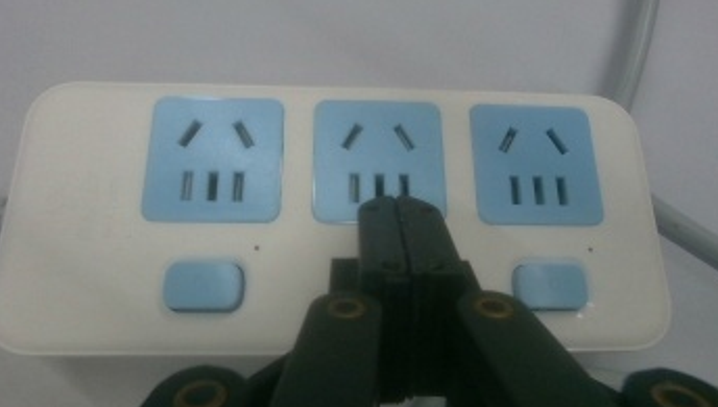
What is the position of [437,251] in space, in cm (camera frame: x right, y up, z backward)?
(1.4, -0.8, -8.0)

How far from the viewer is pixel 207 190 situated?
11.2cm

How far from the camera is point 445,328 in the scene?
77mm

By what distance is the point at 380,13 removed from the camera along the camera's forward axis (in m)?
0.168

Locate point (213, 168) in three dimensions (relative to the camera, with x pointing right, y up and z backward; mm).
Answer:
(-37, 9, -114)

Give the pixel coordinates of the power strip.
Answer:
[78, 213]

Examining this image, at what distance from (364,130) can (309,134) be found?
0.047 ft

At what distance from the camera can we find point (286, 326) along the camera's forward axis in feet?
0.344

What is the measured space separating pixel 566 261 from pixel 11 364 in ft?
0.502

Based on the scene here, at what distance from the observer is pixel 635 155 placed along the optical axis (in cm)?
12.4

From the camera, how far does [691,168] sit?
15.8 centimetres

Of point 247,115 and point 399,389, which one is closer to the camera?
point 399,389

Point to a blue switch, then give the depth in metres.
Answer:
(203,286), 0.104 metres

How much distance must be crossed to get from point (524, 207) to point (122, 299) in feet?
0.330

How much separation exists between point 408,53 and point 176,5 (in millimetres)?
86

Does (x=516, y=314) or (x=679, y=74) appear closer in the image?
(x=516, y=314)

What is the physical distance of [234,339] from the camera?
103mm

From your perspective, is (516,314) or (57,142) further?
(57,142)

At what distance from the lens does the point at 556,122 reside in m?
0.125
